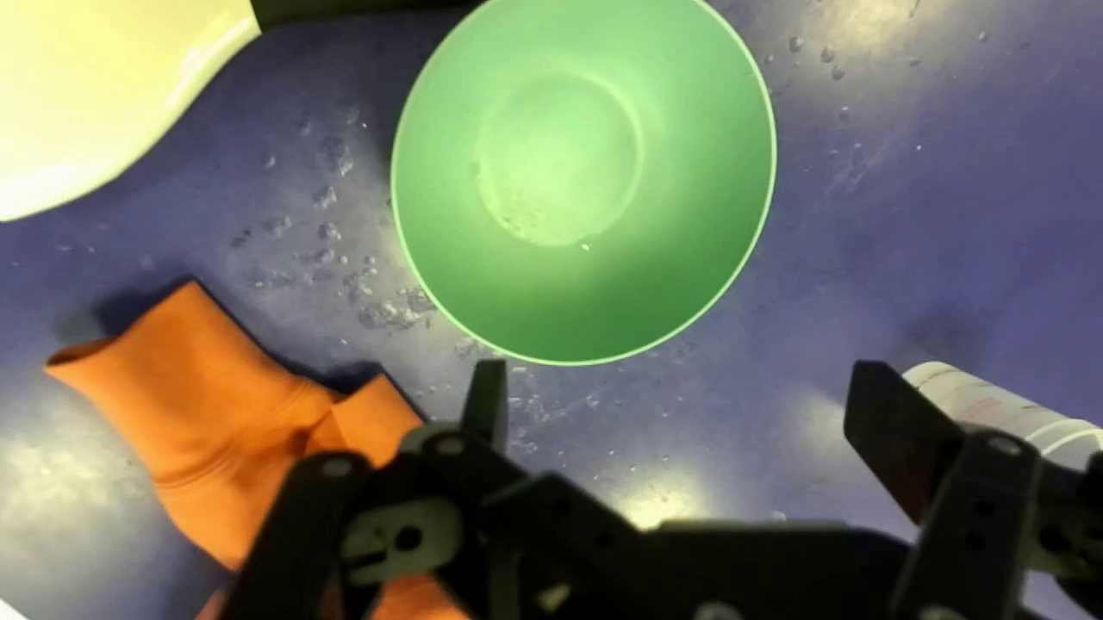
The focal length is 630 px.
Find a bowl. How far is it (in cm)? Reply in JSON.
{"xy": [577, 173], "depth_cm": 33.0}
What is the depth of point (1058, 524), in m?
0.112
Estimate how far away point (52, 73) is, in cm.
23.7
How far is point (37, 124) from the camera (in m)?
0.242
